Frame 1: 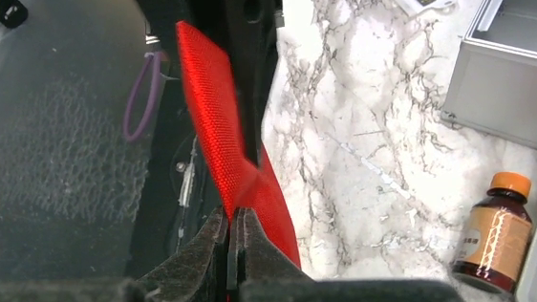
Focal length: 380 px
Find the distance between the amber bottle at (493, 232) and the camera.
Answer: 11.6 in.
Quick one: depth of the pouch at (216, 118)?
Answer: 5.3 in.
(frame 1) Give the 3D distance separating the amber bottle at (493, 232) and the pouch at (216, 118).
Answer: 10.5 in.
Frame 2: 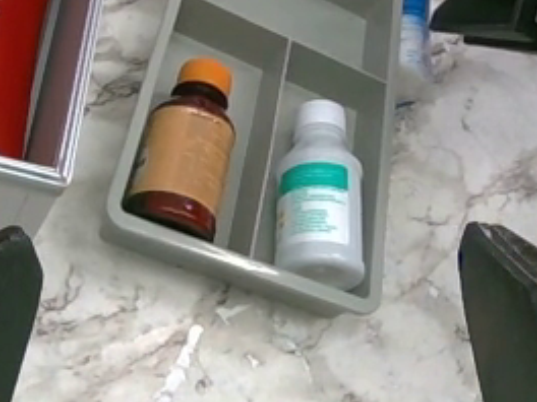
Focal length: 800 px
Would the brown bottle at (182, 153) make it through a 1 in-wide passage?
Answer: No.
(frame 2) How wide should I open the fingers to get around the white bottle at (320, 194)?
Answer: 1.7 in.
